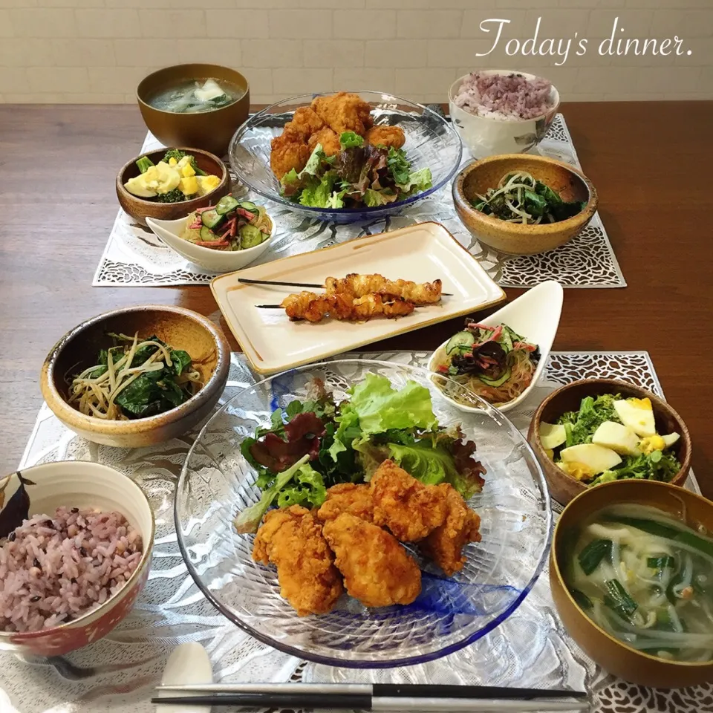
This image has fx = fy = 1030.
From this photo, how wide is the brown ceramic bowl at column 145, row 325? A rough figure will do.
about 5 in

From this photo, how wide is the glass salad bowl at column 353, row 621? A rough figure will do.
about 9 in

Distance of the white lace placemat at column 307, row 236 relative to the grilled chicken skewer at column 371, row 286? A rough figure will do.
about 5 in

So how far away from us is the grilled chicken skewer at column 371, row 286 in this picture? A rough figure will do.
about 32 in

